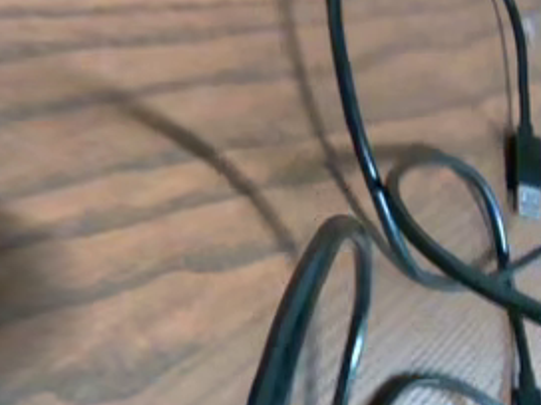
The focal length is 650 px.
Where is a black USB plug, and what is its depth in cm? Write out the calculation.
Location: (524, 159)
Opposite edges: (524, 128), (524, 217)
Size in pixels = 217 - 128 = 89 px
Real size: about 4.2 cm
Depth = focal length * real size / size in pixels = 650 * 4.2 / 89 = 30.7 cm
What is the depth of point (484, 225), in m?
0.27
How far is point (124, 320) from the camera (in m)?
0.14
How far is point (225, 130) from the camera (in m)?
0.17
